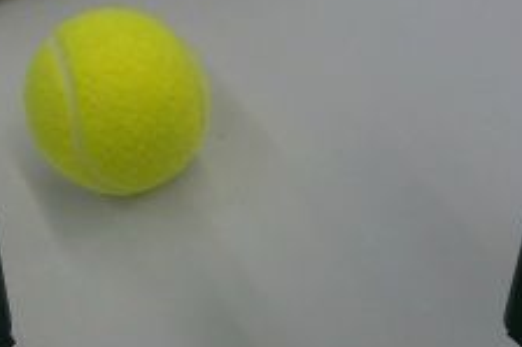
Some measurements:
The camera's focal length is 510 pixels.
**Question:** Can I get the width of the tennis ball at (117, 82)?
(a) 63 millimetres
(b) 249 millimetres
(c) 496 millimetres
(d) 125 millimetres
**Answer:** (a) 63 millimetres

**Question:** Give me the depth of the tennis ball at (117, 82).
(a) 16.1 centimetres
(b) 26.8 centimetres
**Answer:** (a) 16.1 centimetres

